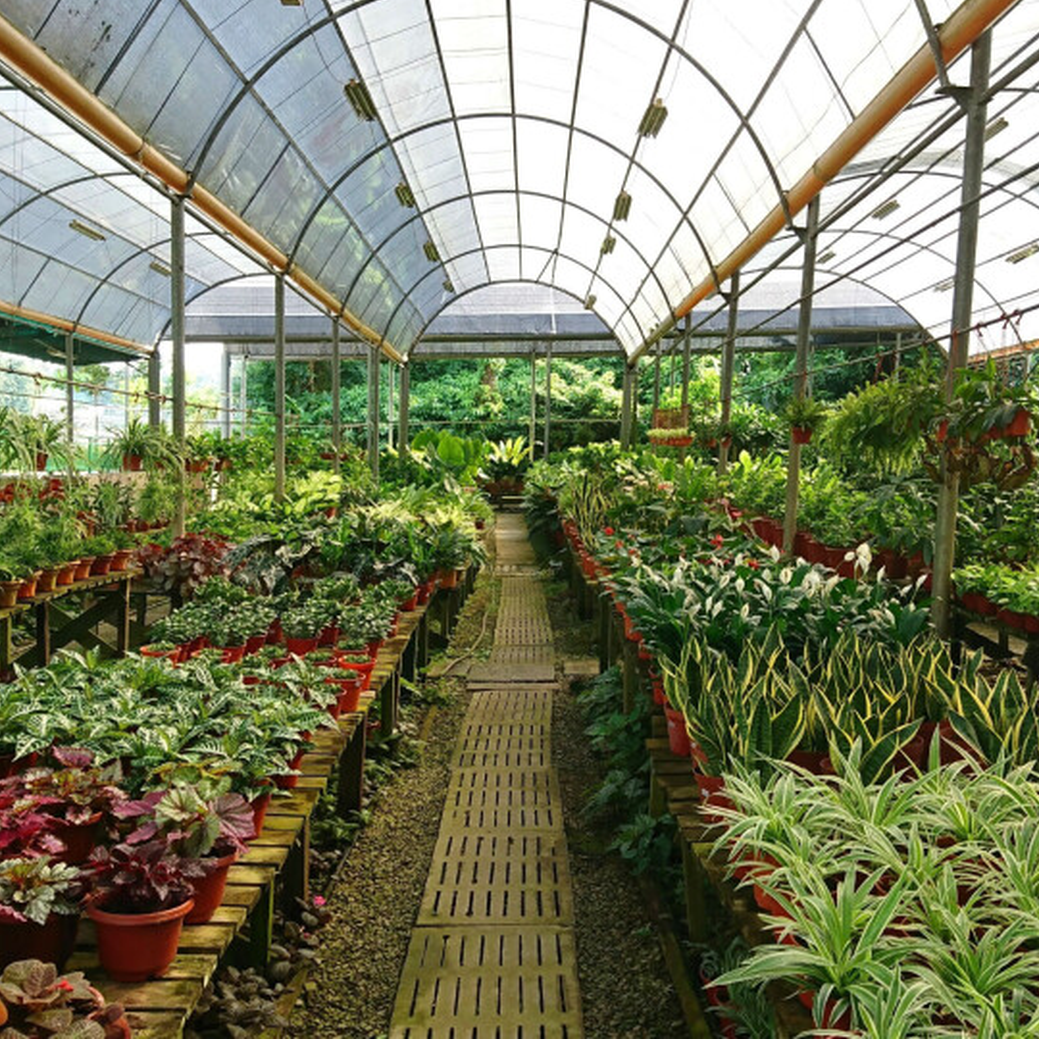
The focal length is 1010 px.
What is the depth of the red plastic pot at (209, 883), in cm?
226.8
